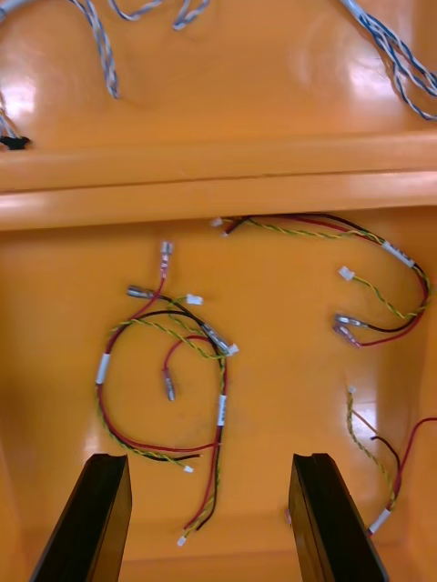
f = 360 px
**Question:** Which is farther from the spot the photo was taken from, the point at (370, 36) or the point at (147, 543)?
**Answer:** the point at (147, 543)

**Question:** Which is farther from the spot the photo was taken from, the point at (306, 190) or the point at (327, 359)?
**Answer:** the point at (327, 359)

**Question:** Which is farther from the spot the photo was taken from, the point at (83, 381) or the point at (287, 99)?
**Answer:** the point at (83, 381)

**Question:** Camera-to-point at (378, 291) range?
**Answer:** 229mm

